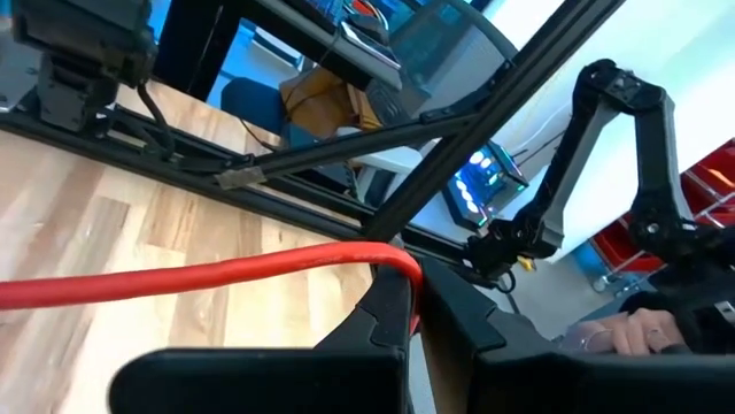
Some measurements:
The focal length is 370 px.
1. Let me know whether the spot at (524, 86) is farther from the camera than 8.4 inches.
yes
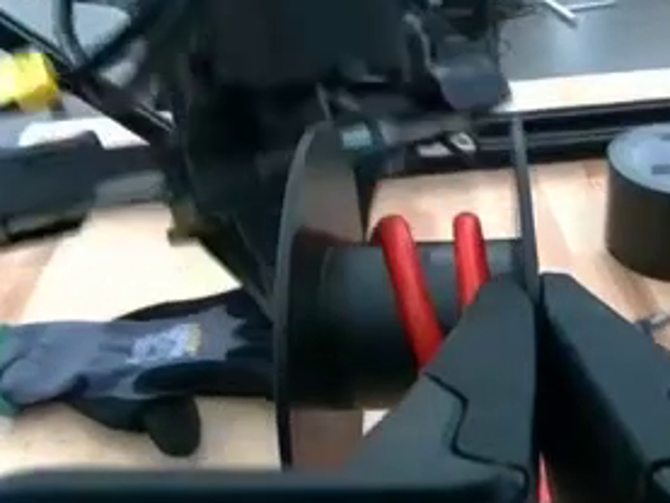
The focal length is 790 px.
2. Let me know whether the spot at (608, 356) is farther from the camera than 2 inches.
yes
